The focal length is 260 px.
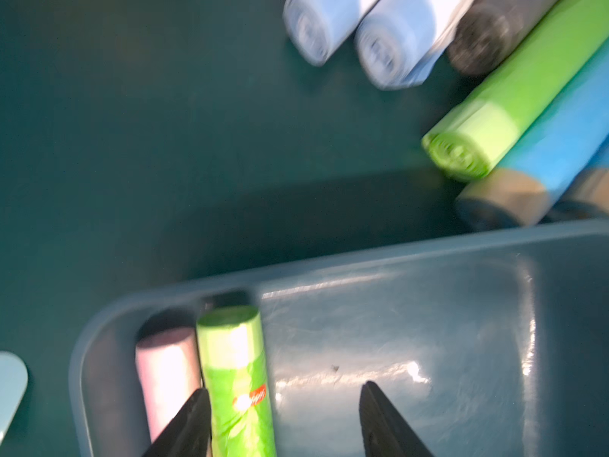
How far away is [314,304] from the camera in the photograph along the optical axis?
0.701 feet

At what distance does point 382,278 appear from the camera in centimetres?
21.9

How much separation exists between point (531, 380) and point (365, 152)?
23.4 cm

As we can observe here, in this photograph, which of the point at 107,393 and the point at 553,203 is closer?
the point at 107,393

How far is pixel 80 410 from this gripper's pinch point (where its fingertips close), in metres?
0.14

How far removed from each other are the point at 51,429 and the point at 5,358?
0.07 metres

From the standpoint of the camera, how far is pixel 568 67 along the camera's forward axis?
19.3 centimetres

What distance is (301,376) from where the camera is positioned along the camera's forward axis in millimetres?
216

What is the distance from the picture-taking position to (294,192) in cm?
21.3

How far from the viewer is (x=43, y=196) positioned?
0.19 metres

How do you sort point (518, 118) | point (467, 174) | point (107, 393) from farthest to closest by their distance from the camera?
point (467, 174) → point (518, 118) → point (107, 393)

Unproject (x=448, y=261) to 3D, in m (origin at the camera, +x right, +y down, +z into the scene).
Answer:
(0.117, 0.026, 0.222)

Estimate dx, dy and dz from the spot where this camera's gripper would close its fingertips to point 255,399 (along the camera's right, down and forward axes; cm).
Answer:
(-2.6, 5.7, 7.9)

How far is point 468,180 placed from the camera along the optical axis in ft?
0.71

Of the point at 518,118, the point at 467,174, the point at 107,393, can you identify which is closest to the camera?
the point at 107,393

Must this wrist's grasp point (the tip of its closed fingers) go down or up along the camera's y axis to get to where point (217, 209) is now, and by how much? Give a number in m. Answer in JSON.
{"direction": "up", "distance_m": 0.069}

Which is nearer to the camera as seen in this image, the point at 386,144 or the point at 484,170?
the point at 484,170

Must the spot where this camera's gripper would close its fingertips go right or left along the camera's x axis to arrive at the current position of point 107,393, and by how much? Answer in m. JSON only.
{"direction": "left", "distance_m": 0.122}

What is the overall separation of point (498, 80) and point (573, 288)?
14.5 centimetres

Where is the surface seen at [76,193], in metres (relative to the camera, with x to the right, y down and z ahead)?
(-0.187, -0.027, 0.193)

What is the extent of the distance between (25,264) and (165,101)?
0.564 ft

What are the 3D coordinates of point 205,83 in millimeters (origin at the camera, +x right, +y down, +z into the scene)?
(-80, -107, 201)

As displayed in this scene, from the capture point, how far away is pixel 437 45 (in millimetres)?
180

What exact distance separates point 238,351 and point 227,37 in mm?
221

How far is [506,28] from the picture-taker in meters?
0.18

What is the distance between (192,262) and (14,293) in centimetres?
15.3
